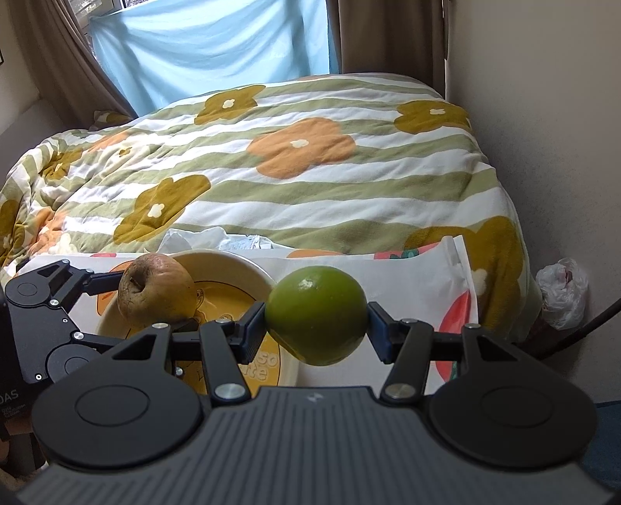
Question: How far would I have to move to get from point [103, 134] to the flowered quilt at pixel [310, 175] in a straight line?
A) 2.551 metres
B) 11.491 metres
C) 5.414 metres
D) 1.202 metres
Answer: D

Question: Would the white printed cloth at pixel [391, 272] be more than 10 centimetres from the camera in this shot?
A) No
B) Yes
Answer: B

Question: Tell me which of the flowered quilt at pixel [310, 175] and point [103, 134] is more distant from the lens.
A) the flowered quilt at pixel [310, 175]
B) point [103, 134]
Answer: B

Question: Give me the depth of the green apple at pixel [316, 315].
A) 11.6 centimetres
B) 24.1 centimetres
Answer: A

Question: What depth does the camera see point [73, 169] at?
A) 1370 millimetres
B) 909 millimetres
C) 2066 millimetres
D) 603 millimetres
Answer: B

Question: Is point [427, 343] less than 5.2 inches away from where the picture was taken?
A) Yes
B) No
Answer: A

